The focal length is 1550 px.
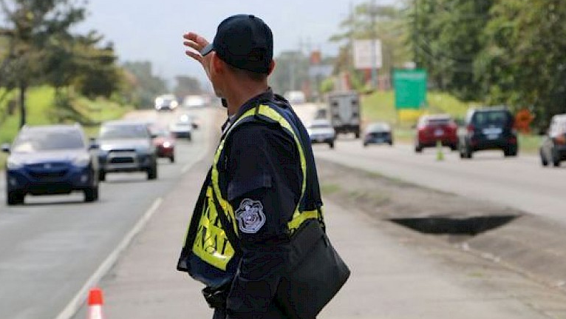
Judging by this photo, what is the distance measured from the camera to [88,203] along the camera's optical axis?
106 feet

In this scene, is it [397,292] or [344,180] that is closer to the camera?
[397,292]

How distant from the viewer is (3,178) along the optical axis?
52.3m

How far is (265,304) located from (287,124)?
0.55 m

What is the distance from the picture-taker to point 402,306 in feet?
42.0

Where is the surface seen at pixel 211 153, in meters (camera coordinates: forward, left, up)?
(78.80, 3.62, 0.30)

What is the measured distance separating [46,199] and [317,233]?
102 ft

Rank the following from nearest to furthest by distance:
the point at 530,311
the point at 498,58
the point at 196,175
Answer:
the point at 530,311 → the point at 196,175 → the point at 498,58

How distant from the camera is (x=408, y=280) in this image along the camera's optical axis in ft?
48.5

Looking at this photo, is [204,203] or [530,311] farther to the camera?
[530,311]

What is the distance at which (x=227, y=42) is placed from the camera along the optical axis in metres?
4.75

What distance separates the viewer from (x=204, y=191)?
4.86 metres

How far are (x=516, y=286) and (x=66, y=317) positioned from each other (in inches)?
165

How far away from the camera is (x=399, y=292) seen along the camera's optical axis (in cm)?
1377

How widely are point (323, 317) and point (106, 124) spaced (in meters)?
33.2

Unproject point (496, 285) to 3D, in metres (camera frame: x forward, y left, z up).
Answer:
(14.31, -1.96, -1.16)

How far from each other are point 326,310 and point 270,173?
27.0 feet

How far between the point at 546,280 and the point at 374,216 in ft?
33.8

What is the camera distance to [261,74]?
4.81 meters

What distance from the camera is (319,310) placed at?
15.7ft

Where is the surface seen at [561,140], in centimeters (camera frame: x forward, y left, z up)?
(4249, -762, 50)

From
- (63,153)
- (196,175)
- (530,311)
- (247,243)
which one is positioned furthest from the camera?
(196,175)

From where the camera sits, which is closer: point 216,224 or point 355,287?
point 216,224
